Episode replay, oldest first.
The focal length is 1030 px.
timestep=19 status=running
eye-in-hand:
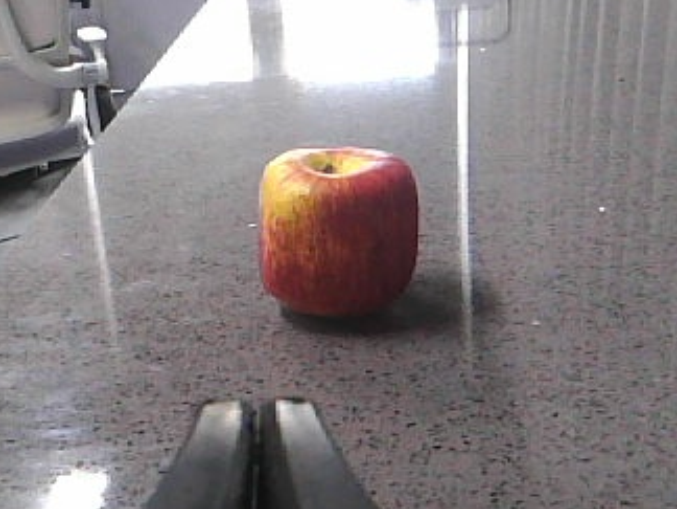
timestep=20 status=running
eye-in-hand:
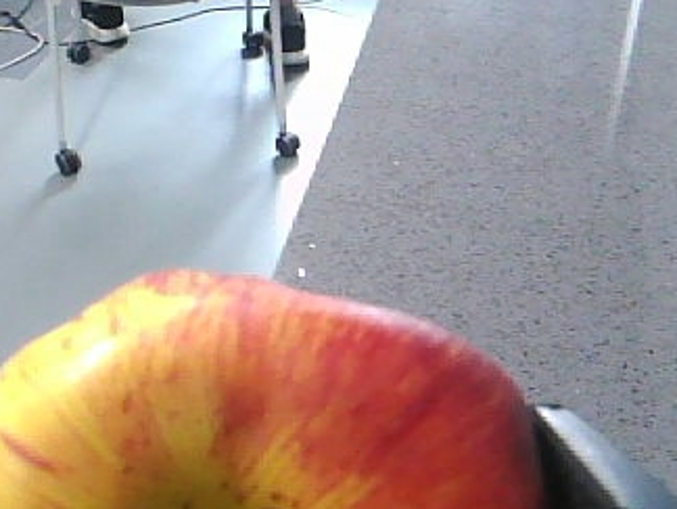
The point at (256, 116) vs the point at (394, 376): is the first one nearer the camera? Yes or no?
no
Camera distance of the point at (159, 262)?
210.2 centimeters
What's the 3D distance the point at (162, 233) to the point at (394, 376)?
211.5 centimeters
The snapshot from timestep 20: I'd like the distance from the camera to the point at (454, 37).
105.1 centimeters
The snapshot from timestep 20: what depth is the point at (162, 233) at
218.2 centimeters
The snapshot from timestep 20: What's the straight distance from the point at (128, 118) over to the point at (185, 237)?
51.4 centimeters
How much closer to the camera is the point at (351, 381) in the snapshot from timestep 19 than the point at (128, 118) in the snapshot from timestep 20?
215.2 centimeters
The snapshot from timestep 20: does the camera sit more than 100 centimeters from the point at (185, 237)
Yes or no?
yes
